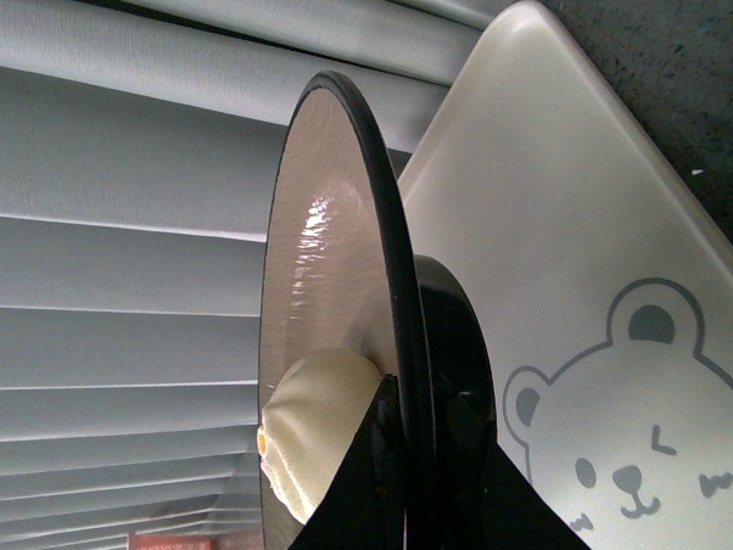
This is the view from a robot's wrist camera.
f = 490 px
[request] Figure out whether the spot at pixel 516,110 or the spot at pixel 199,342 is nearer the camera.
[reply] the spot at pixel 516,110
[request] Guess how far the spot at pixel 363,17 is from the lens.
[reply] 25.4 cm
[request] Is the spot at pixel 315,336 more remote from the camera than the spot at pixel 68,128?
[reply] no
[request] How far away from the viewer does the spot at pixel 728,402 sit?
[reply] 13.7 cm
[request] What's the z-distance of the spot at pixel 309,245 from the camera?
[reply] 21.7 cm
